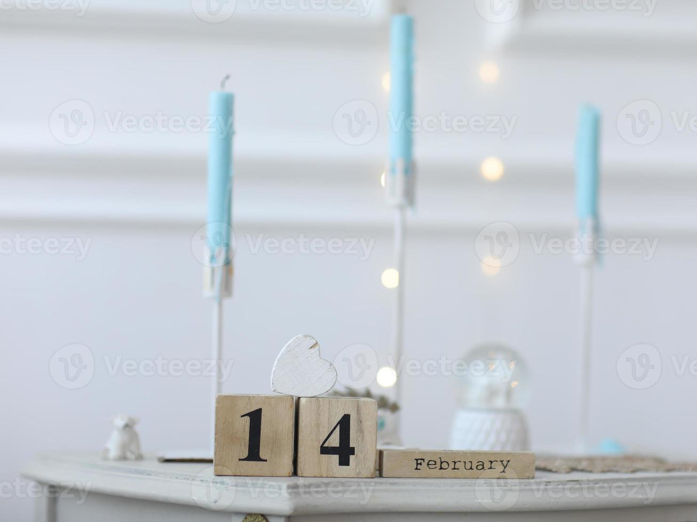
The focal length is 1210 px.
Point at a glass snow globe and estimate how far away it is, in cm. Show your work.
Position in the image: (492, 400)
Edges: (487, 450), (497, 343)
Span in the image = √((497 - 487)² + (450 - 343)²) = 107 px
Actual span ≈ 9.0 cm
Depth = focal length · actual span / span in the image = 1210 · 9.0 / 107 = 101.8 cm
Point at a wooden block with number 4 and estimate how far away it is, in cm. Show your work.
Position in the image: (337, 437)
Edges: (325, 476), (347, 397)
Span in the image = √((347 - 325)² + (476 - 397)²) = 82 px
Actual span ≈ 5.7 cm
Depth = focal length · actual span / span in the image = 1210 · 5.7 / 82 = 84.1 cm
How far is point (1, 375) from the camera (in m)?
1.212
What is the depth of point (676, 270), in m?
1.320
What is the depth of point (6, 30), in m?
1.245
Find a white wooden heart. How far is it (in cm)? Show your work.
Position in the image: (303, 369)
Edges: (275, 358), (334, 383)
Span in the image = √((334 - 275)² + (383 - 358)²) = 64 px
Actual span ≈ 4.5 cm
Depth = focal length · actual span / span in the image = 1210 · 4.5 / 64 = 85.1 cm
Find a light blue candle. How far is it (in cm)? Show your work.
Position in the image: (220, 175)
Edges: (218, 263), (221, 91)
Span in the image = √((221 - 218)² + (263 - 91)²) = 172 px
Actual span ≈ 13.9 cm
Depth = focal length · actual span / span in the image = 1210 · 13.9 / 172 = 97.8 cm
